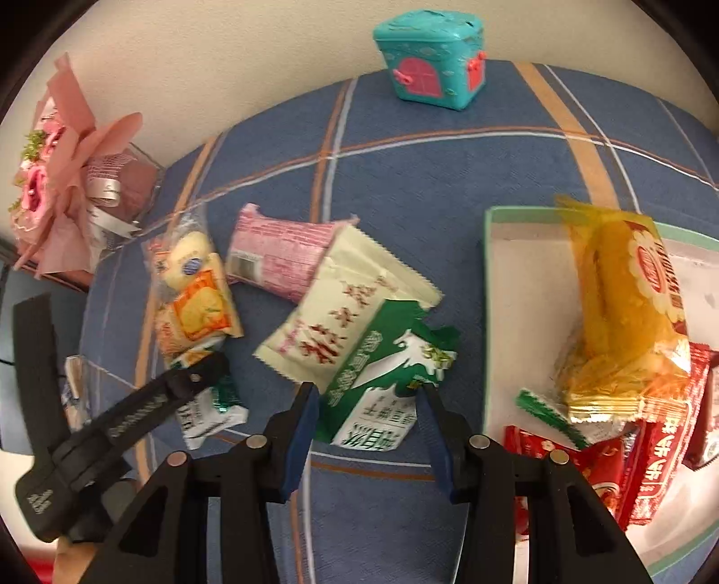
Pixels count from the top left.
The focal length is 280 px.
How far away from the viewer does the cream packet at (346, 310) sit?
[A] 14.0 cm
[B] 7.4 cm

[A]

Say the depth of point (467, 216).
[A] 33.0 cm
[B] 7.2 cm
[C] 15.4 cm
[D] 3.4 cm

[C]

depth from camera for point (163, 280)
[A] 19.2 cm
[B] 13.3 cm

[A]

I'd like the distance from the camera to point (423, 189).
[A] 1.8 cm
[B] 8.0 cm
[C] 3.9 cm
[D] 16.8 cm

[D]

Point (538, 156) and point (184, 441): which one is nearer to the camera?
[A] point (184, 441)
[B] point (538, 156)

[B]

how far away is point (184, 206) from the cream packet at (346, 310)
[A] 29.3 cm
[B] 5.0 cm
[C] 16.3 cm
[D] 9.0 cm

[A]

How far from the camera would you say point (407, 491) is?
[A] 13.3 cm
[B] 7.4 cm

[A]

